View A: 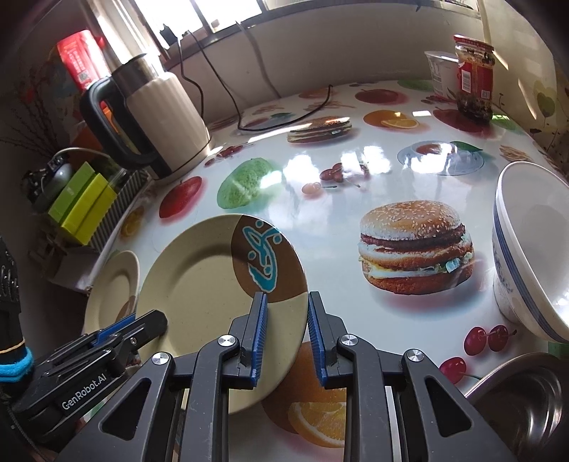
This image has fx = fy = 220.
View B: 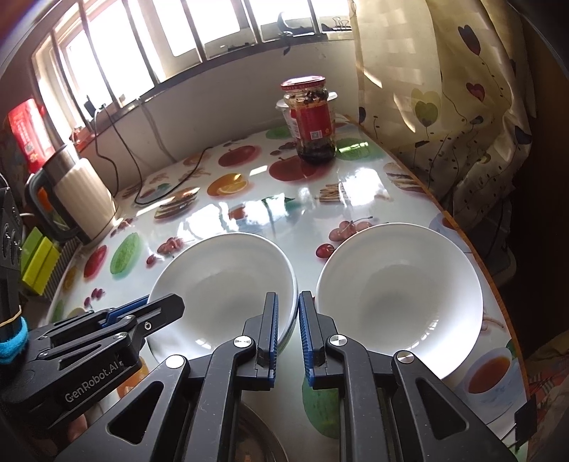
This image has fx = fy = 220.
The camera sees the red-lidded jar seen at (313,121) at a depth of twenty-eight centimetres.
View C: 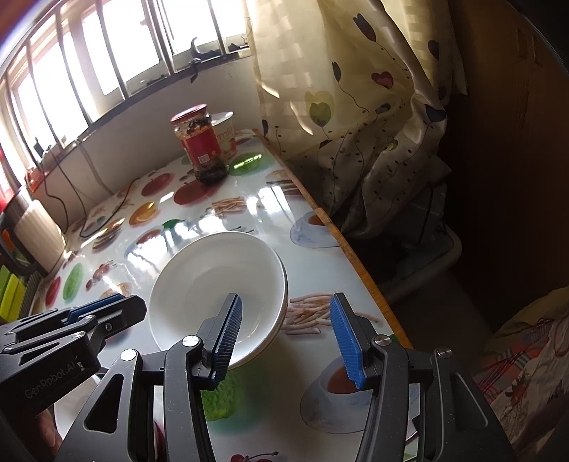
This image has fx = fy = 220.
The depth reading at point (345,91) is thirty-five centimetres.
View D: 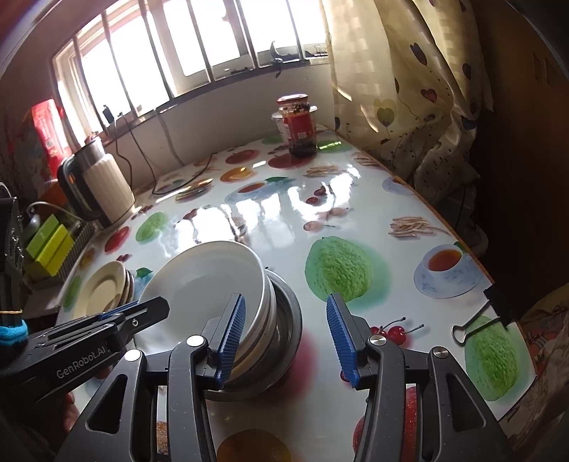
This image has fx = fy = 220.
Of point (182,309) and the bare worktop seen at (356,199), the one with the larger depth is the bare worktop seen at (356,199).
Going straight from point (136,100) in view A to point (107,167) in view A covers twenty-nine centimetres.
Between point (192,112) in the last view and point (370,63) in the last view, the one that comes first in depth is point (370,63) in the last view.
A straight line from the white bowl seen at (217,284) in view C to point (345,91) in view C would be forty-two centimetres long.
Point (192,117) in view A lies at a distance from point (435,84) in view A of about forty-five centimetres.
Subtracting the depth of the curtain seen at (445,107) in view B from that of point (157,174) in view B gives twenty-four centimetres.
